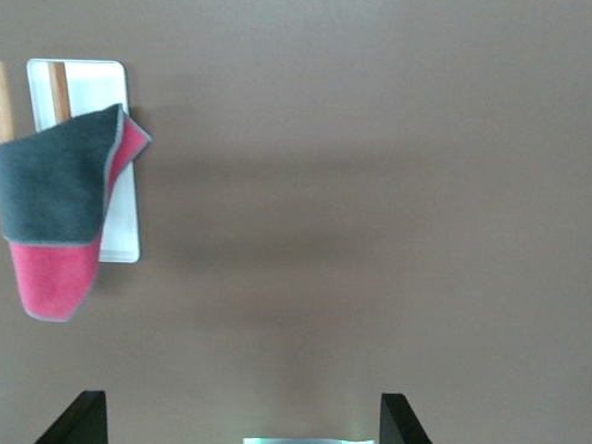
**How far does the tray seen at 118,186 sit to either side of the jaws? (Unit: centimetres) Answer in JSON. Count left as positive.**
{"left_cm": 17.4}

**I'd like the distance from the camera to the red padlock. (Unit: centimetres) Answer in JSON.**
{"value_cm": null}

